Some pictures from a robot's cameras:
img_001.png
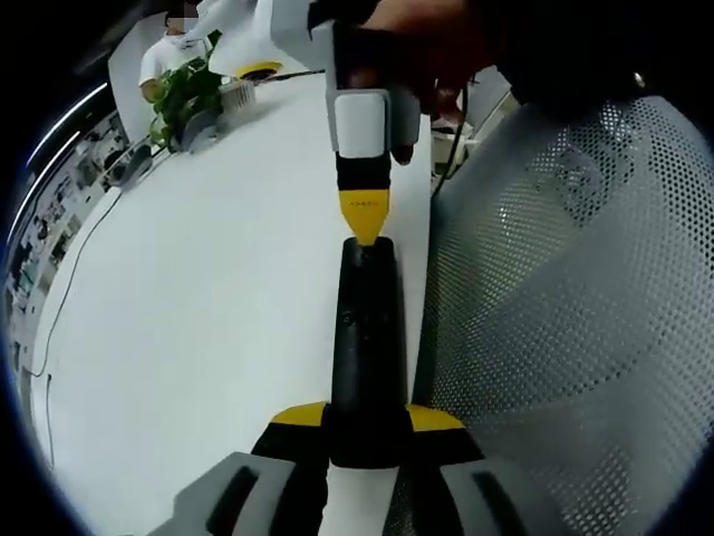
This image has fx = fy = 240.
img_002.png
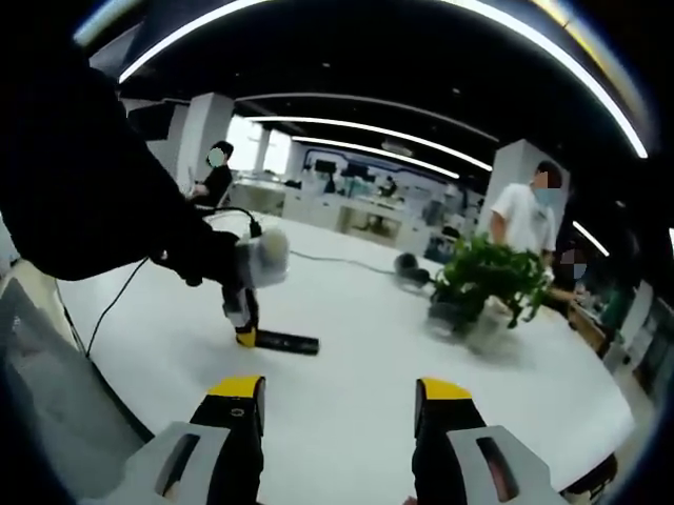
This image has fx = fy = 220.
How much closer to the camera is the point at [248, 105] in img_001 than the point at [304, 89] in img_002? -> 93.5 inches
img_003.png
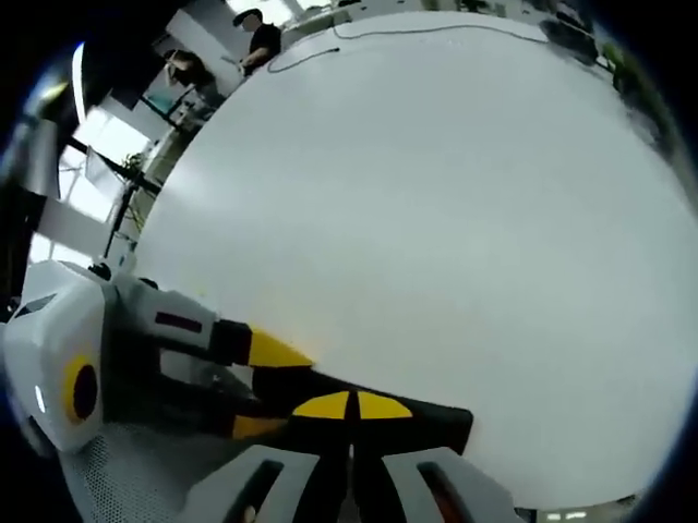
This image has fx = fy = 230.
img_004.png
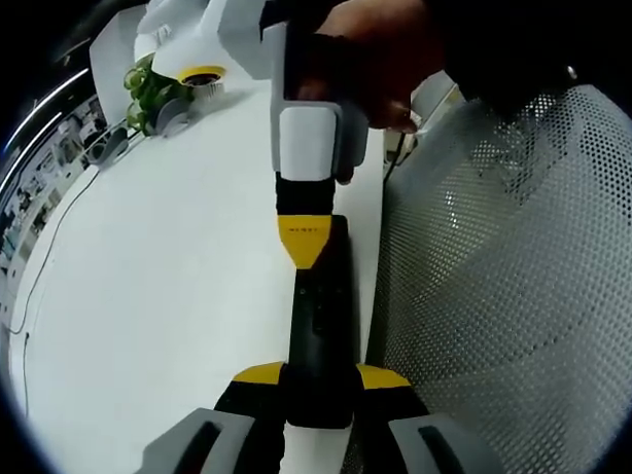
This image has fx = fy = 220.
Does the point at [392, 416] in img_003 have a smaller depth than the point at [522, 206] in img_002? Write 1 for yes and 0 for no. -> 1
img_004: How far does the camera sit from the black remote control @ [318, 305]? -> 4.8 inches
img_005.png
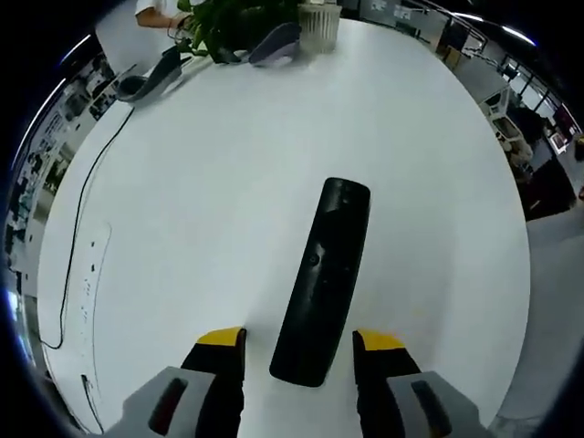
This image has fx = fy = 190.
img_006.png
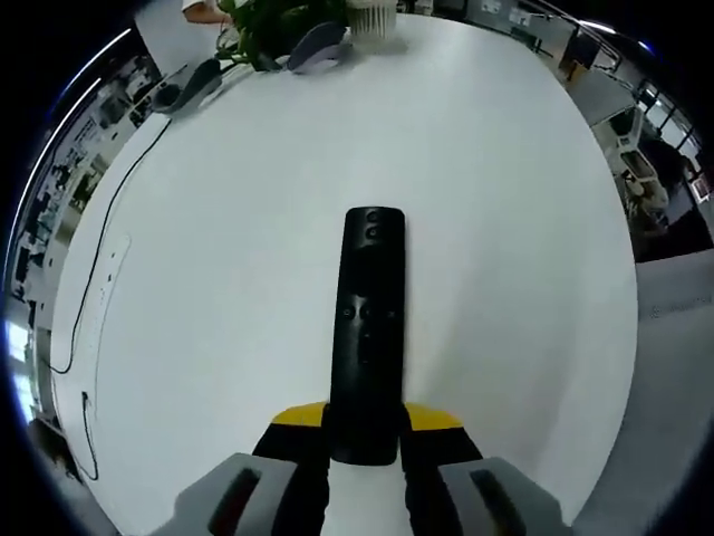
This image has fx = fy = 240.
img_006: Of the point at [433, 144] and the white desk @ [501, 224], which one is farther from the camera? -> the point at [433, 144]
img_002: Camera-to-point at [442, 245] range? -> 107.1 inches
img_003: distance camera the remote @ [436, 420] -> 4.0 inches
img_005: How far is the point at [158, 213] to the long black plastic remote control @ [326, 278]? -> 7.0 inches
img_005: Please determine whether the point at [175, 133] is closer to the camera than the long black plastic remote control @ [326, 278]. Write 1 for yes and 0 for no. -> 0
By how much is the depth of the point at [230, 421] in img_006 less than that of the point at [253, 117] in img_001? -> 11.5 inches
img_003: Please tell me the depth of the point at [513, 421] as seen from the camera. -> 3.6 inches
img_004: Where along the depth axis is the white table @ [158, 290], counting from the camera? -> 5.8 inches
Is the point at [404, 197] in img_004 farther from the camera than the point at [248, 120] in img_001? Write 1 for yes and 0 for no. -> 0
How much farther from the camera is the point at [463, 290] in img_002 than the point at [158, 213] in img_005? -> 14.7 inches
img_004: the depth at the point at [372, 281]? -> 5.9 inches
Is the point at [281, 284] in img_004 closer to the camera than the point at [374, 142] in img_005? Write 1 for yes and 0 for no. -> 1
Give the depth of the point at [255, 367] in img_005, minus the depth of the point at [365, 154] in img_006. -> -2.2 inches
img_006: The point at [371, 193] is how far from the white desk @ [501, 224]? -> 4.0 inches
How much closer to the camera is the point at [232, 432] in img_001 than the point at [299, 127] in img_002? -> 160.7 inches
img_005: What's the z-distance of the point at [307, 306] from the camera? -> 4.6 inches
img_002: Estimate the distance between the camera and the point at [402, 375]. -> 14.4 inches
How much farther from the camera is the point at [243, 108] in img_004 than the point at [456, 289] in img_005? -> 11.5 inches
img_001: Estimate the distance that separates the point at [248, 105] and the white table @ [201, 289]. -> 20.2 inches
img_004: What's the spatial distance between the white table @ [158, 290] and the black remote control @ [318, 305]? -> 5.5 inches
